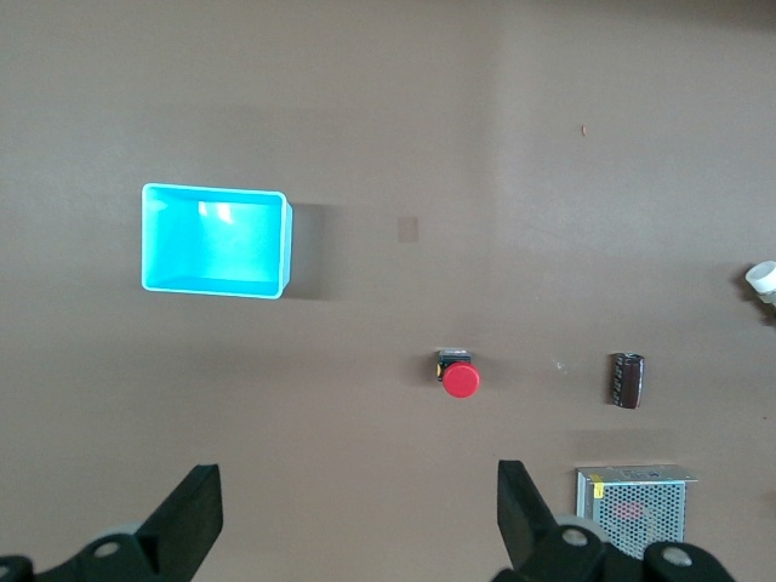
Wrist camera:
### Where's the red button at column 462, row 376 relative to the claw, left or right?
right

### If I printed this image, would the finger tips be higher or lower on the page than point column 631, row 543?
higher

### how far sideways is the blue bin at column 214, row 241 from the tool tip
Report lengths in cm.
left 19.8 cm

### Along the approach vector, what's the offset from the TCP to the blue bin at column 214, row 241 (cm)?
39.2 cm

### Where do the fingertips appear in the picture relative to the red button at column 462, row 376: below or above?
below

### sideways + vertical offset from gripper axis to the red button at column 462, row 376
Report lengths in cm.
right 8.4 cm; down 5.1 cm

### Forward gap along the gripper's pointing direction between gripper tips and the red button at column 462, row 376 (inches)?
12.8 in

